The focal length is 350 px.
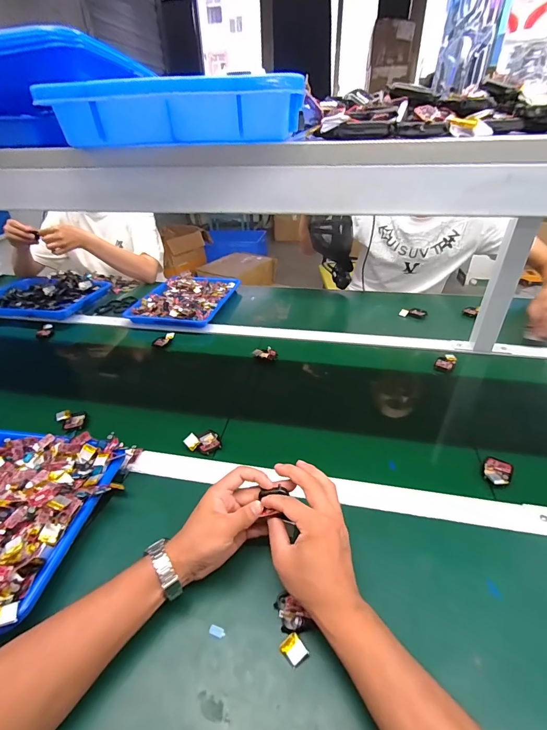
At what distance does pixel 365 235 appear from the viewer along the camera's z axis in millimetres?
1055

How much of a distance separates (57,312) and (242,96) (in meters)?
0.871

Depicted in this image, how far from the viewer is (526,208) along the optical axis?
28.4cm

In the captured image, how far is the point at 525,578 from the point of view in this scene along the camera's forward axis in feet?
1.260

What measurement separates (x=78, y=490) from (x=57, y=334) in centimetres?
60.7

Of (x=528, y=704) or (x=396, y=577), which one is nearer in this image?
(x=528, y=704)

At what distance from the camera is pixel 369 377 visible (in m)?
1.209

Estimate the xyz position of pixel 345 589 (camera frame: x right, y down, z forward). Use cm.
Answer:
(6.6, 20.7, 32.1)

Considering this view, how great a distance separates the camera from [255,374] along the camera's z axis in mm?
1298

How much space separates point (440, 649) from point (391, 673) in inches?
4.08

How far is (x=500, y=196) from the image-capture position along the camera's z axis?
28.2cm

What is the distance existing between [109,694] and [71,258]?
130.9 centimetres

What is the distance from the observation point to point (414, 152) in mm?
297

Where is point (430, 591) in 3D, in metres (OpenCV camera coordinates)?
(0.170, 0.245, 0.377)

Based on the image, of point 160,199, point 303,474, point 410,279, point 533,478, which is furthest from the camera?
point 410,279

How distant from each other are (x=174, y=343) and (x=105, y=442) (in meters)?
0.361

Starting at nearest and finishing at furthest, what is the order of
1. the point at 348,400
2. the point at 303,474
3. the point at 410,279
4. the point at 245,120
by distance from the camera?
the point at 245,120 → the point at 303,474 → the point at 410,279 → the point at 348,400

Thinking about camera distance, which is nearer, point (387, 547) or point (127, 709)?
point (127, 709)

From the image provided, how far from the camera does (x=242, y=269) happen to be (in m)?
2.515

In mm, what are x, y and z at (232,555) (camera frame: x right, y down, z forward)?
(-48, 223, 408)

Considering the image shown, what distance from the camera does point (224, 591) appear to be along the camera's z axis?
1.261 feet

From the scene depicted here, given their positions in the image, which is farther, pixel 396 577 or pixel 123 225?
pixel 123 225

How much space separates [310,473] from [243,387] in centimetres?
97.1
